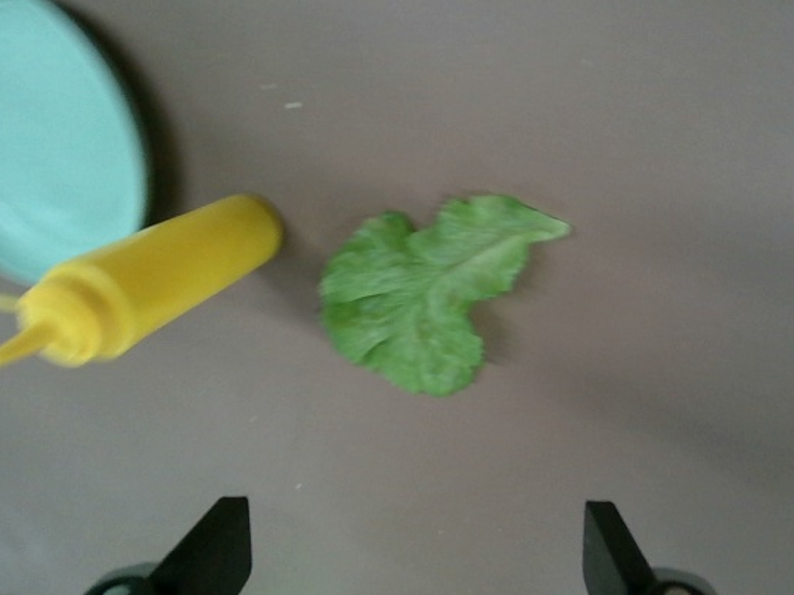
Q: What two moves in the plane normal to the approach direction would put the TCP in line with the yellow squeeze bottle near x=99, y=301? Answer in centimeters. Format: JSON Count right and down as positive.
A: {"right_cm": -14.3, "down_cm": -5.2}
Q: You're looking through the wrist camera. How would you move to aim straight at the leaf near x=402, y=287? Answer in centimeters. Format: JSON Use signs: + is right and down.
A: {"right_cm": -2.3, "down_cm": -4.9}
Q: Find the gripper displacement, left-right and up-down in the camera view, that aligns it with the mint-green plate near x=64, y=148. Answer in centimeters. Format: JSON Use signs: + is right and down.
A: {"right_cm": -25.4, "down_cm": -13.9}
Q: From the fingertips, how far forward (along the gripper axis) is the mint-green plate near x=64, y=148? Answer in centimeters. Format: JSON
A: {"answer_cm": 23.8}
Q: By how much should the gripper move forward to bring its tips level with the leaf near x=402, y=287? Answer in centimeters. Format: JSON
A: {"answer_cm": 19.6}
